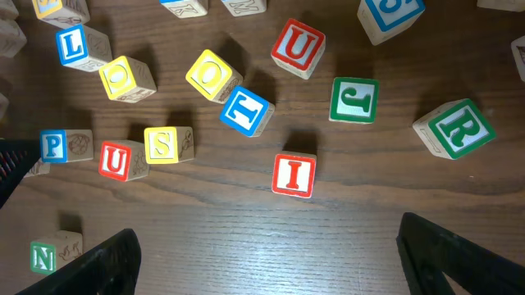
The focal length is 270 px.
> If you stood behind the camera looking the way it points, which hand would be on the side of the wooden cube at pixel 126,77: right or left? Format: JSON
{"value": "left"}
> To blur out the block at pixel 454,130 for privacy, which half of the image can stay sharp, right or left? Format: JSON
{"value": "left"}
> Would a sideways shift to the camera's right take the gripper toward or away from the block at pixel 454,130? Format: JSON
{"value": "toward"}
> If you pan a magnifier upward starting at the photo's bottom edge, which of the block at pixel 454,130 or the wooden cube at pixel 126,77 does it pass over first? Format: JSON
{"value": "the block"}
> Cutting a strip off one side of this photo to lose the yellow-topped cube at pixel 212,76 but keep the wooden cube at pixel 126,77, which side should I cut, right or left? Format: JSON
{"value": "right"}
